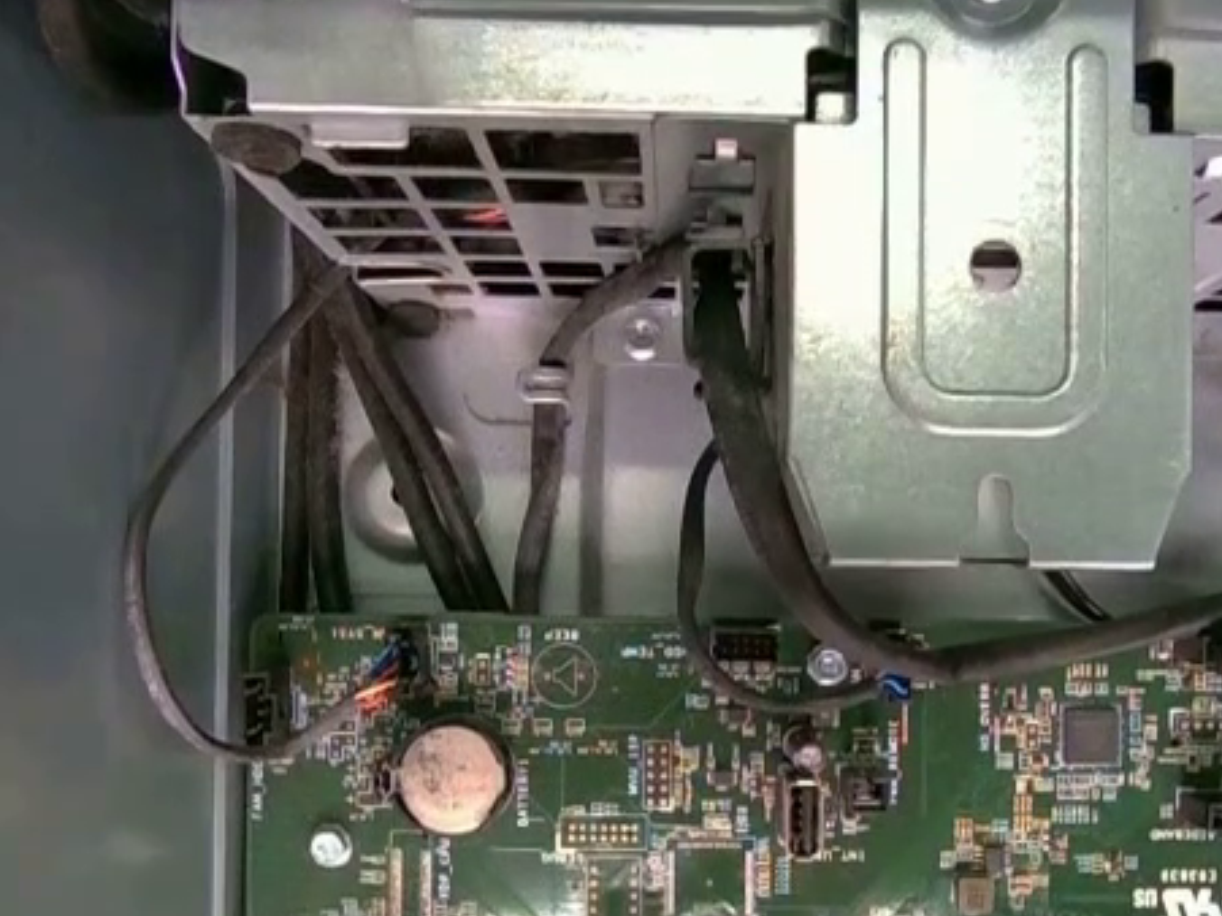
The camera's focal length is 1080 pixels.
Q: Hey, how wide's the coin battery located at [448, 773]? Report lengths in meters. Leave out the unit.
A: 0.022
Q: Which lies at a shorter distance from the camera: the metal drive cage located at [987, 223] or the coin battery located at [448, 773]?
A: metal drive cage
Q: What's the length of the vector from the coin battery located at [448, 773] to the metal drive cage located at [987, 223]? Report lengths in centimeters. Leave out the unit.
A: 13.4
